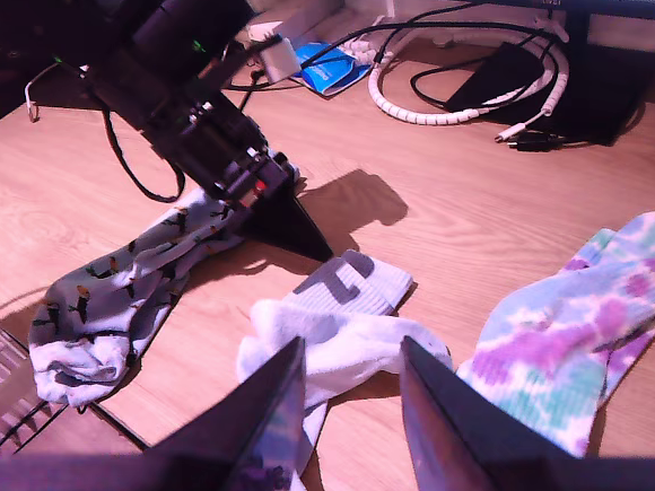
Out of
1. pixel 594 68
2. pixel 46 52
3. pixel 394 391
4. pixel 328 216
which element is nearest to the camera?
pixel 46 52

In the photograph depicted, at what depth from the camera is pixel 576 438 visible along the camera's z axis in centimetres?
28.1

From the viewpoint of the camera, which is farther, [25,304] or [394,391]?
[25,304]

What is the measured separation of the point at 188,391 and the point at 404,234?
0.222 meters

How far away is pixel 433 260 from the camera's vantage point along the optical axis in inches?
16.85

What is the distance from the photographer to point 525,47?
0.608 meters

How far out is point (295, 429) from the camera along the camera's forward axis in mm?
115

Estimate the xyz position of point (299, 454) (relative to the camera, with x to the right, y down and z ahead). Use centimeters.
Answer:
(-1.8, 13.5, 33.2)

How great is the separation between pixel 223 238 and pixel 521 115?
33.1cm

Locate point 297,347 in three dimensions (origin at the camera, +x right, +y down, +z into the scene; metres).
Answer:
(-0.007, 0.025, 0.124)

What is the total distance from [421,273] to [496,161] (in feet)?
0.524

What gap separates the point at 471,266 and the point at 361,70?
368mm

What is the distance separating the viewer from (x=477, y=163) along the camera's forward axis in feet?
1.655

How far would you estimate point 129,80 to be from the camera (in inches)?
12.83

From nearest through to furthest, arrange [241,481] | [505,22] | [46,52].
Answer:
[241,481], [46,52], [505,22]

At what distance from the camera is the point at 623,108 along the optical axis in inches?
19.80

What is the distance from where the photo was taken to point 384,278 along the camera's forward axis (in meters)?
0.411

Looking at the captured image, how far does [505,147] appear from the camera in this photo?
1.684ft

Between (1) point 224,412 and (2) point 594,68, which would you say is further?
(2) point 594,68

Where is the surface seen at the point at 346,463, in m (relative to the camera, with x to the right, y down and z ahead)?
(0.012, 0.138, 0.325)

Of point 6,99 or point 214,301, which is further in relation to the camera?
point 6,99

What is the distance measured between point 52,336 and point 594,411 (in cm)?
38.7

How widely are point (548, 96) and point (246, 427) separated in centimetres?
54.6
